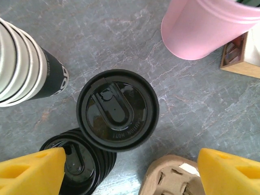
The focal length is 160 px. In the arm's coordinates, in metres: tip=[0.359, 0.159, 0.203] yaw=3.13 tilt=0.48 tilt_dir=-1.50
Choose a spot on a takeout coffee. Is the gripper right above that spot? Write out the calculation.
Takeout coffee: pixel (118, 110)
Spot straight below the gripper: (134, 132)
Offset right in the picture: about -0.016 m
Offset up in the picture: about 0.023 m
Picture right, in the arm's axes = (cos(yaw), sin(yaw)) = (cos(3.13), sin(3.13)) = (-1.000, 0.012)
Picture up, in the arm's axes = (-sin(yaw), cos(yaw)) = (-0.012, -1.000)
Move = offset right * picture right + offset up * picture up = -0.016 * (-1.000, 0.012) + 0.023 * (-0.012, -1.000) = (0.016, -0.023) m
Target = tip + move = (0.359, 0.159) + (0.016, -0.023) = (0.375, 0.136) m
Length of the move = sqrt(0.016^2 + (-0.023)^2) = 0.028 m
Lined up (within 0.02 m)? 0.028 >= 0.02, so no
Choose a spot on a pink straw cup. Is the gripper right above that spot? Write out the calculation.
Pink straw cup: pixel (211, 28)
Spot straight below the gripper: (134, 132)
Offset right in the picture: about 0.081 m
Offset up in the picture: about 0.107 m
Picture right, in the arm's axes = (cos(yaw), sin(yaw)) = (cos(3.13), sin(3.13)) = (-1.000, 0.012)
Picture up, in the arm's axes = (-sin(yaw), cos(yaw)) = (-0.012, -1.000)
Move = offset right * picture right + offset up * picture up = 0.081 * (-1.000, 0.012) + 0.107 * (-0.012, -1.000) = (-0.082, -0.106) m
Target = tip + move = (0.359, 0.159) + (-0.082, -0.106) = (0.277, 0.053) m
Length of the move = sqrt((-0.082)^2 + (-0.106)^2) = 0.134 m
Lined up (within 0.02 m)? 0.134 >= 0.02, so no
